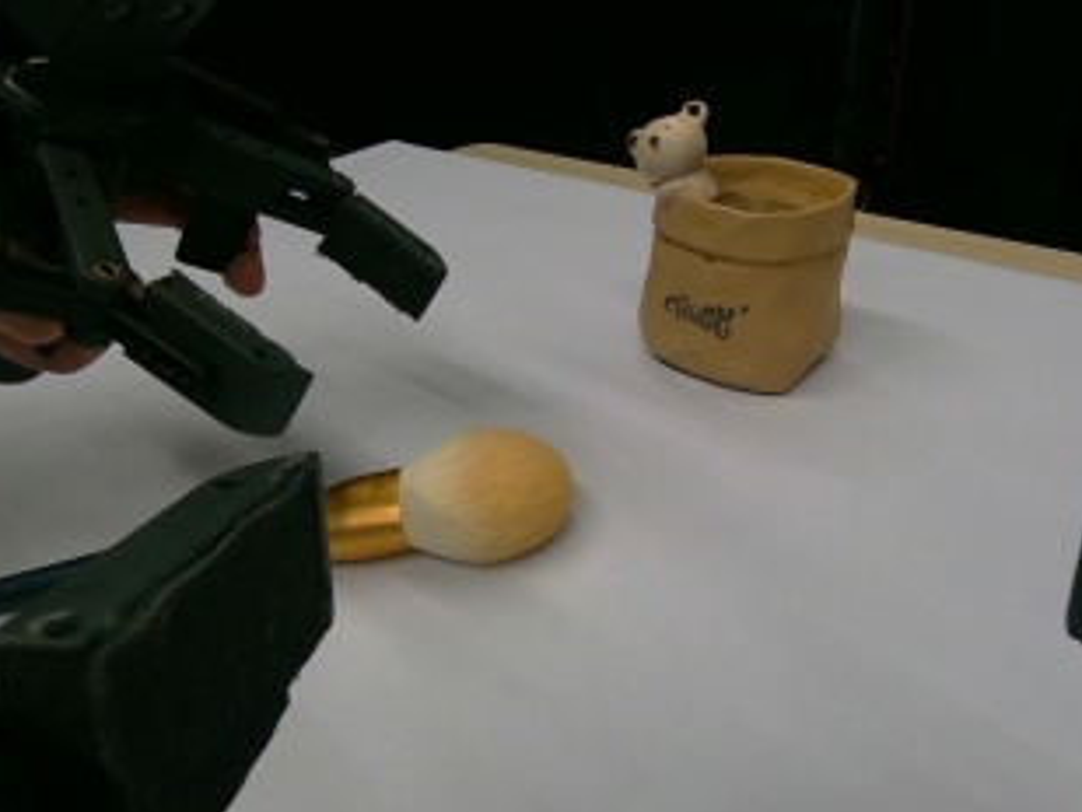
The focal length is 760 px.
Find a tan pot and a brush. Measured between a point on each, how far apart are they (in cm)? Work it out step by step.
Tan pot: pixel (740, 306), depth ≈ 29.0 cm
Brush: pixel (470, 505), depth ≈ 22.6 cm
Difference in the image plane ≈ 11.3 cm
Depth difference = 29.0 - 22.6 = 6.4 cm
Distance = √(difference in the image plane² + depth difference²) = √(11.3² + 6.4²) = 13.0 cm
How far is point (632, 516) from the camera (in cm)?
25.5
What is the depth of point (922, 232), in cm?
50.0
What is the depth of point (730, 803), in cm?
17.2
